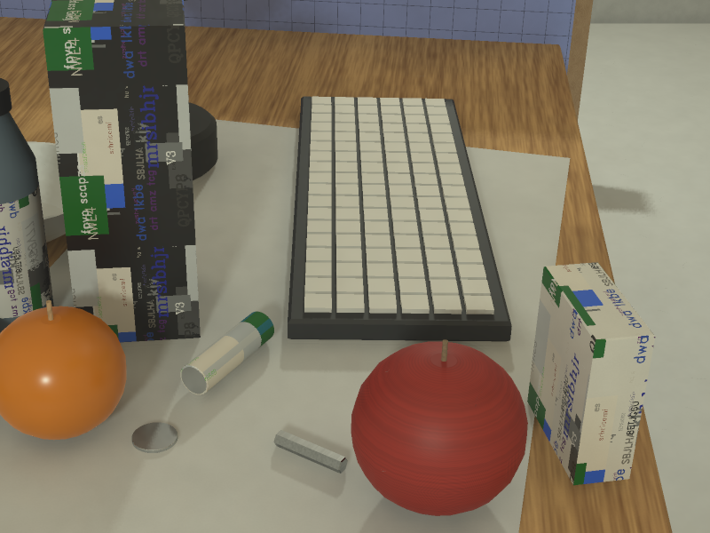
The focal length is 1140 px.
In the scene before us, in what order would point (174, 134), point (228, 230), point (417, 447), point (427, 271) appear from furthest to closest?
point (228, 230)
point (427, 271)
point (174, 134)
point (417, 447)

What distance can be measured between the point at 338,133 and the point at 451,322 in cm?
27.6

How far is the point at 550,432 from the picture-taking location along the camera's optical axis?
1.917ft

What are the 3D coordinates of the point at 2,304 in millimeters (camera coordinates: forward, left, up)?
(646, 199, -21)

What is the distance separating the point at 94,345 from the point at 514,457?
0.209m

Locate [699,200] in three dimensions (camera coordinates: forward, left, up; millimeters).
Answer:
(2412, -728, 140)

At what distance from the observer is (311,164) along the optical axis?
0.840m

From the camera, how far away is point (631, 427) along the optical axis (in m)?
0.547

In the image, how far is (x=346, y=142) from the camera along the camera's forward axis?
34.53 inches

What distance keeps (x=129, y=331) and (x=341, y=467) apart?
16.7 cm

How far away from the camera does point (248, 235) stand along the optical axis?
0.777 m

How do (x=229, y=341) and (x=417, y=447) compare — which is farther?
(x=229, y=341)

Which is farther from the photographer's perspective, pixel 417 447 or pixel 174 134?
pixel 174 134

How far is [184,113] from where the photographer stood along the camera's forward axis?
0.596 metres

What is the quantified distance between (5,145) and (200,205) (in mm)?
218

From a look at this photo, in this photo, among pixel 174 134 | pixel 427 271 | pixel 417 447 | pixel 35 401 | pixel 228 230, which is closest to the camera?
pixel 417 447

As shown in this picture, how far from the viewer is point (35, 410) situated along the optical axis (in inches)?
21.54

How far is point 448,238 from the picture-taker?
751 millimetres

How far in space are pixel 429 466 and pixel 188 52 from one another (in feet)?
2.299

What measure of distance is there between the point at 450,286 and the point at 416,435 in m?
0.206

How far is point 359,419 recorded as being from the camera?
51.9 cm

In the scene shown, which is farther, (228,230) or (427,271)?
(228,230)

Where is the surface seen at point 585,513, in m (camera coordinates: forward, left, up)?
(0.543, -0.109, -0.117)
